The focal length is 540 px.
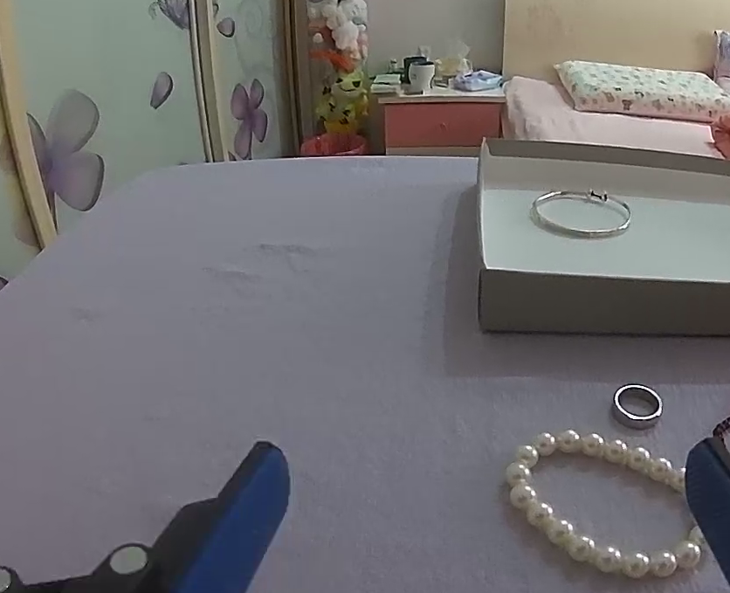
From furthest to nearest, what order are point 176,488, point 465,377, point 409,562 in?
point 465,377, point 176,488, point 409,562

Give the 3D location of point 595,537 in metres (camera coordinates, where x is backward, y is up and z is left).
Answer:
(-0.155, -0.082, -0.074)

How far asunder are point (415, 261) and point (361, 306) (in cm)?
5.3

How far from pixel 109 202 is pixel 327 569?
0.415 metres

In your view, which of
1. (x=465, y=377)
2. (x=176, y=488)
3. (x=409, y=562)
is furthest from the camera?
(x=465, y=377)

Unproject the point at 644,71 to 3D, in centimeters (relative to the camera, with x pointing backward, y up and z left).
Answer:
(-175.5, 90.2, -104.7)

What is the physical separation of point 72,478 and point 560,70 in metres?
2.113

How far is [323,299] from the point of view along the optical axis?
0.290 meters

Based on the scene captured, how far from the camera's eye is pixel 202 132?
1.454 metres

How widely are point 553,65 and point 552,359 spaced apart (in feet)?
6.836

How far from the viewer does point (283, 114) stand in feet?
6.941

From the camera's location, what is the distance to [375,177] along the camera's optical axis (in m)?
0.437

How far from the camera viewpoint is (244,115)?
1698mm

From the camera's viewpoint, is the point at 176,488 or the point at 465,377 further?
the point at 465,377

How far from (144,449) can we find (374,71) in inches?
86.25

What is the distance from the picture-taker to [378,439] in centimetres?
20.5

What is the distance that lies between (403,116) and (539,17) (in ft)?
2.291

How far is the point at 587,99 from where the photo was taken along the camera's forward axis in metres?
1.621

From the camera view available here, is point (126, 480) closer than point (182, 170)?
Yes

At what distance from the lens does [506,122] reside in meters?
1.810

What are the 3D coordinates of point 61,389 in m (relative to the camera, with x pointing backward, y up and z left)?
(-0.248, -0.046, 0.163)

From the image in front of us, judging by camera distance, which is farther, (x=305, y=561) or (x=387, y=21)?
(x=387, y=21)

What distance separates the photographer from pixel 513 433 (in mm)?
200
